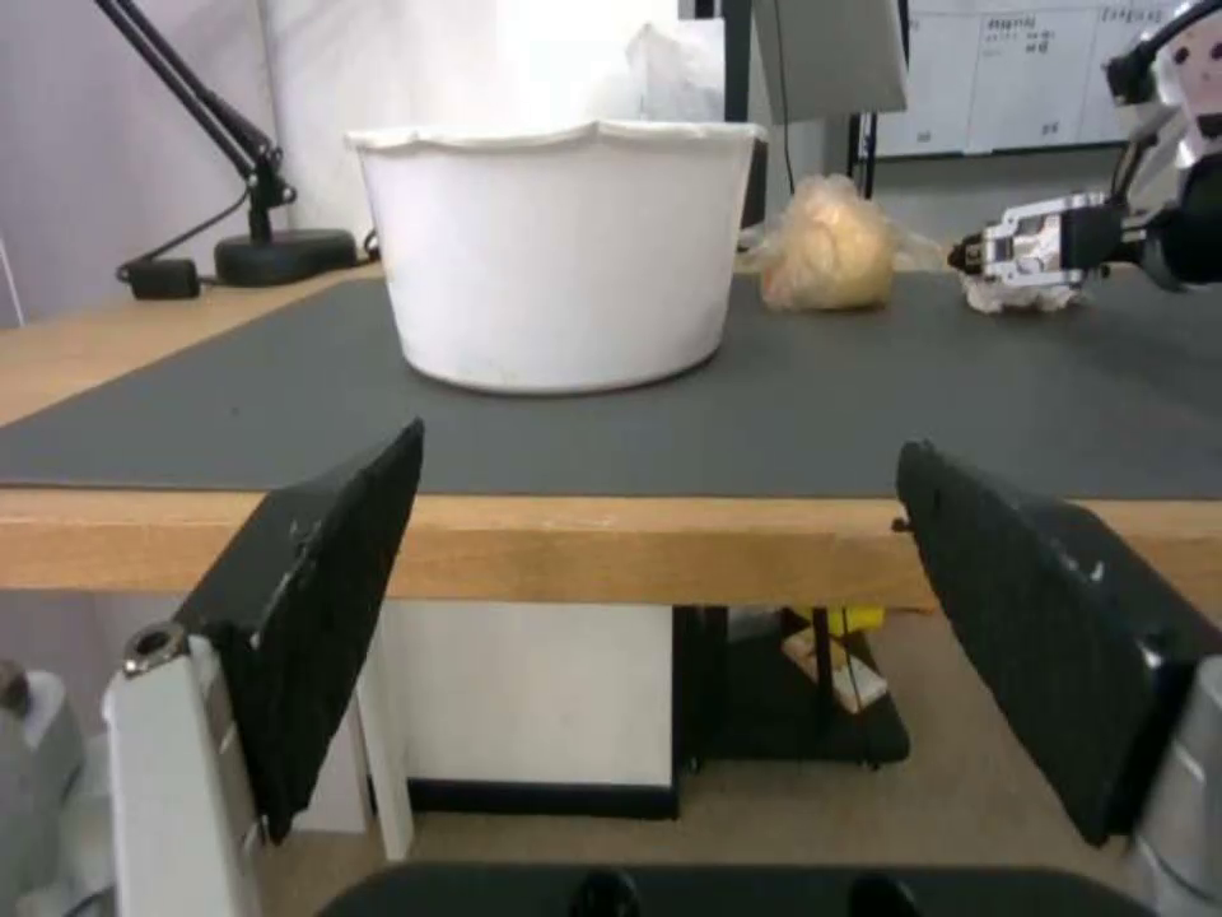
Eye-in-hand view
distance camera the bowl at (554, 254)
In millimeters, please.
roughly 278 millimeters
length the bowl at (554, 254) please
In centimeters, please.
roughly 18.4 centimeters
